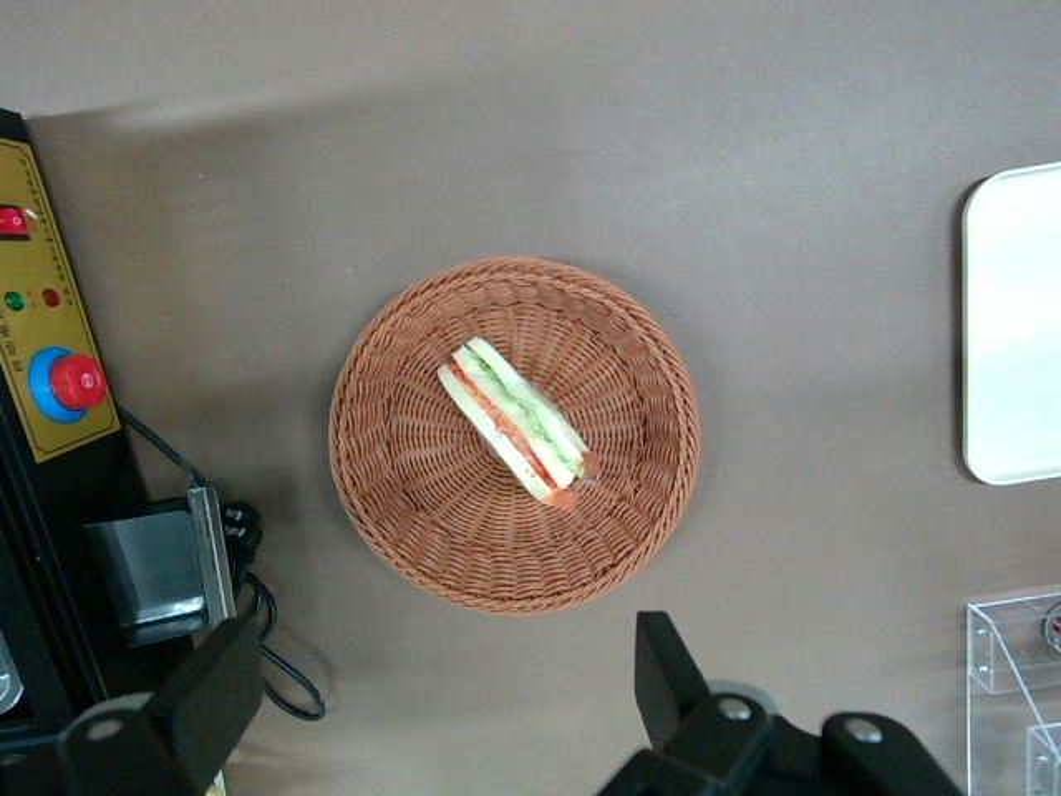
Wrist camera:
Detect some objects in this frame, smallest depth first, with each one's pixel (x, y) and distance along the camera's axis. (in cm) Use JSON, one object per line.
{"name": "black yellow control box", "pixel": [53, 377], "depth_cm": 45.8}
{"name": "sandwich", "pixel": [523, 427], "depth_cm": 46.1}
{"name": "white tray", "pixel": [1012, 228], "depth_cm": 52.3}
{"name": "brown wicker basket", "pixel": [411, 475], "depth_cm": 55.5}
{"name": "clear acrylic box", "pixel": [1013, 670], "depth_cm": 61.3}

